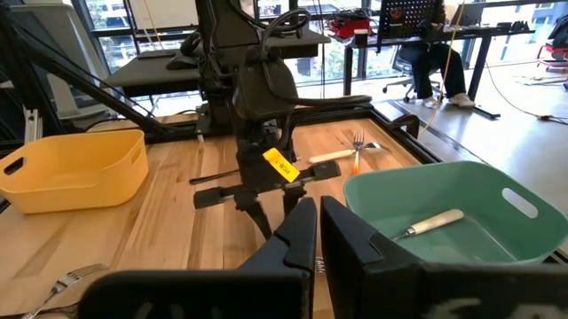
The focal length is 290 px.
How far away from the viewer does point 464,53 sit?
320.1 cm

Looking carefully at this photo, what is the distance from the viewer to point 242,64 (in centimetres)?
28.7

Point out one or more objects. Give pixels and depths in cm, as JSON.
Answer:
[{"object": "white-handled fork", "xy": [429, 224], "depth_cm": 38.0}]

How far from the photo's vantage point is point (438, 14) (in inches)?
87.43

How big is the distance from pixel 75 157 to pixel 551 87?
4.741 metres

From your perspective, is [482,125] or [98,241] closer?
[98,241]

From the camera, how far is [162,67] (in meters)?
1.100

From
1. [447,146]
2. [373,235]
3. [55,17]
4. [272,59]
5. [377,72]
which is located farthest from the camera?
[377,72]

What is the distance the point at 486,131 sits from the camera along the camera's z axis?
101.93 inches

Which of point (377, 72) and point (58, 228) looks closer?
point (58, 228)

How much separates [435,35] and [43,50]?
2.517 metres

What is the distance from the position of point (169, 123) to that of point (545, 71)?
492.6 centimetres

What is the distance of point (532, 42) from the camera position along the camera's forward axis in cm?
388.4

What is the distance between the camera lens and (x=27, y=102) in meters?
0.573

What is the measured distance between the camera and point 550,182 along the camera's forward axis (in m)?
1.894

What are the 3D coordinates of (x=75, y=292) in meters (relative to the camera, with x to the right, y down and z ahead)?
(-0.247, 0.154, 0.330)

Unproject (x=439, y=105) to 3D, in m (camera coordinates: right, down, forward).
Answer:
(1.661, -0.602, 3.163)

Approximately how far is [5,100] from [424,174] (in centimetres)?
229.0
